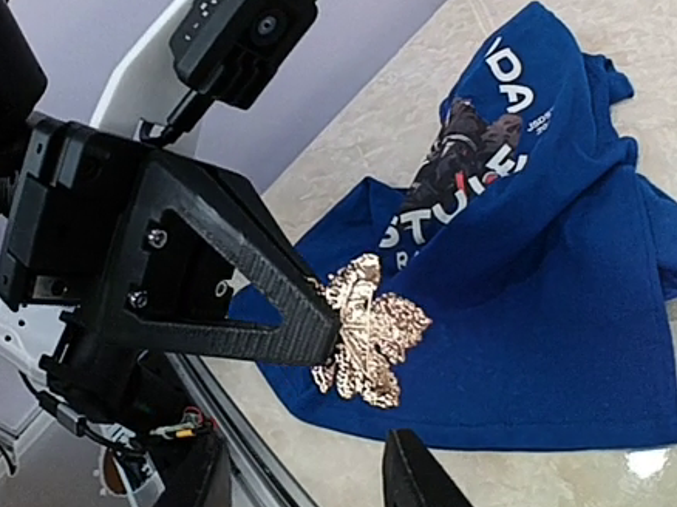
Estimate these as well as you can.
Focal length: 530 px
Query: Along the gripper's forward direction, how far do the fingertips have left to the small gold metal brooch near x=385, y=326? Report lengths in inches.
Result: 1.6 in
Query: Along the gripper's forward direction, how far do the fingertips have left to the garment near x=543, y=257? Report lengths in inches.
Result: 9.6 in
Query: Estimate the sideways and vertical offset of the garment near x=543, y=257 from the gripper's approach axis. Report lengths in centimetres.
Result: 18.8 cm right; 11.7 cm down
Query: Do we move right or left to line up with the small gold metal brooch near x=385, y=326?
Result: right
